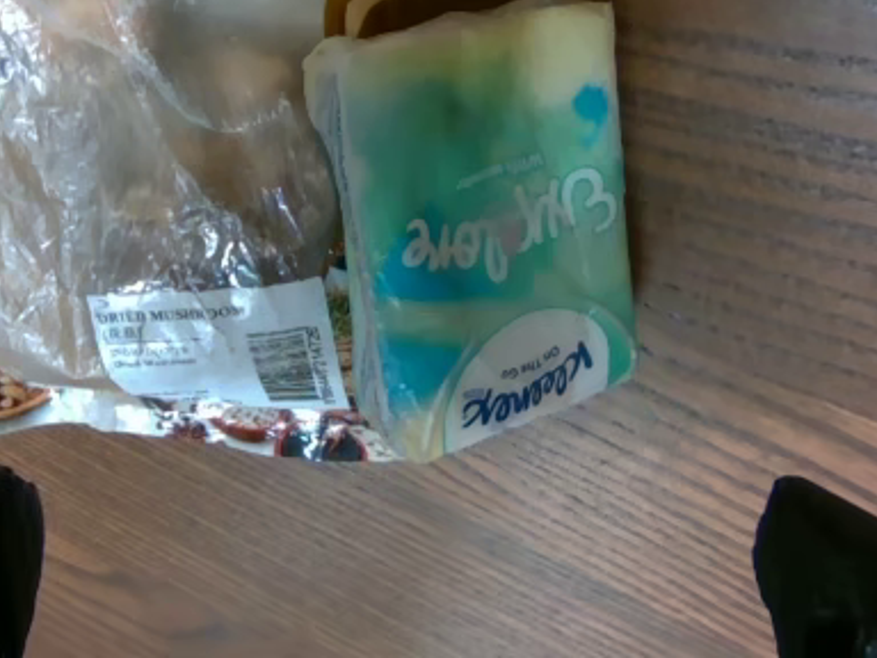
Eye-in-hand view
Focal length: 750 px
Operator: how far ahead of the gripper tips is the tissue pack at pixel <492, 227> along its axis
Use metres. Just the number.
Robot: 0.041
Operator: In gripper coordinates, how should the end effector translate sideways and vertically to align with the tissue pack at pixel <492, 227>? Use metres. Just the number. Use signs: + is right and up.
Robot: +0.018, +0.021
